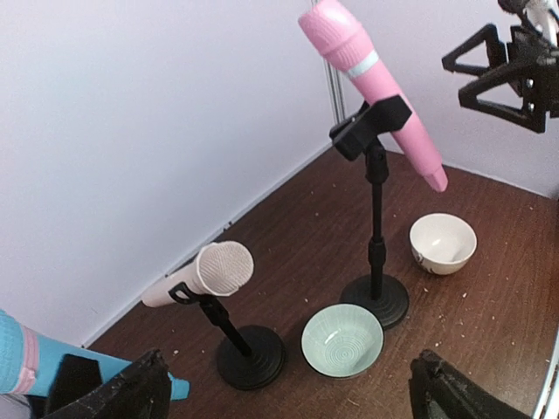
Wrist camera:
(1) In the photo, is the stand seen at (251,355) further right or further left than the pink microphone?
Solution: left
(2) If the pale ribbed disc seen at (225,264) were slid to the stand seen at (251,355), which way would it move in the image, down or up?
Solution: down
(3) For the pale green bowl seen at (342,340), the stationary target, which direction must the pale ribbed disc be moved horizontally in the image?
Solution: right
